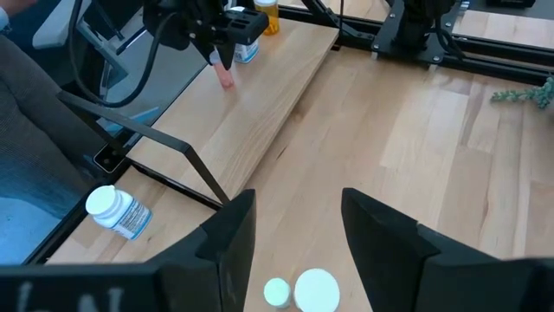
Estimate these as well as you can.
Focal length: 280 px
**Question:** teleop here, will the small bottle at (119,213) fit between the pads at 9 centimeters open?
Options: No | Yes
**Answer:** Yes

**Question:** The small bottle at (119,213) or the white round bottle cap at (316,287), which one's closer?
Options: the small bottle | the white round bottle cap
**Answer:** the white round bottle cap

**Question:** What's the 3D distance the white round bottle cap at (316,287) to the small bottle at (119,213)?
Options: 61.8 centimeters | 40.4 centimeters | 94.4 centimeters | 26.5 centimeters
**Answer:** 26.5 centimeters

**Question:** How long is the small bottle at (119,213) physically?
Options: 18.3 centimeters | 4.2 centimeters | 8.8 centimeters | 37.9 centimeters
**Answer:** 8.8 centimeters

